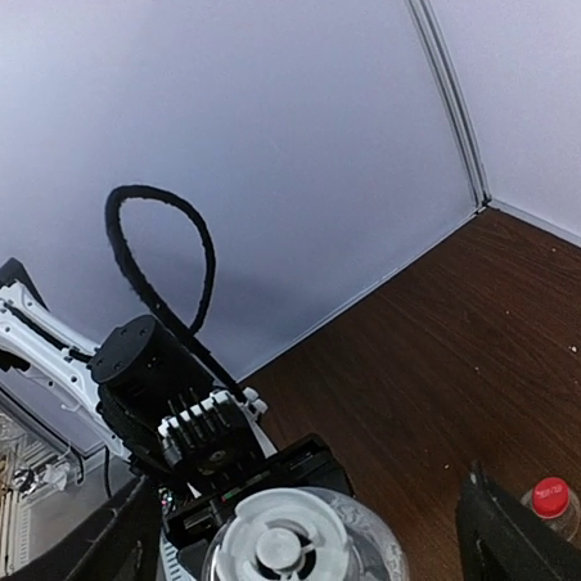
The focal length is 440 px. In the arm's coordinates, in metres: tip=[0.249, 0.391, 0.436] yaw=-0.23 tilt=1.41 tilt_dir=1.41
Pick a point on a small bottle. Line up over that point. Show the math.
Small bottle: at (550, 498)
Spot straight below the gripper: (309, 503)
Gap right in the image ≈ 0.088 m
Gap up in the image ≈ 0.078 m
Image right, in the arm's axes = (cos(yaw), sin(yaw)) = (cos(-0.23), sin(-0.23)) = (0.974, -0.228)
Image up, in the arm's axes = (-sin(yaw), cos(yaw)) = (0.228, 0.974)
Move = gap right × image right + gap up × image up = 0.088 × (0.974, -0.228) + 0.078 × (0.228, 0.974) = (0.103, 0.056) m
New position = tip + move = (0.249, 0.391) + (0.103, 0.056) = (0.352, 0.447) m
Length of the move = √(0.103² + 0.056²) = 0.117 m
Lined up before moving (within 0.02 m)? 0.117 ≥ 0.02, so no
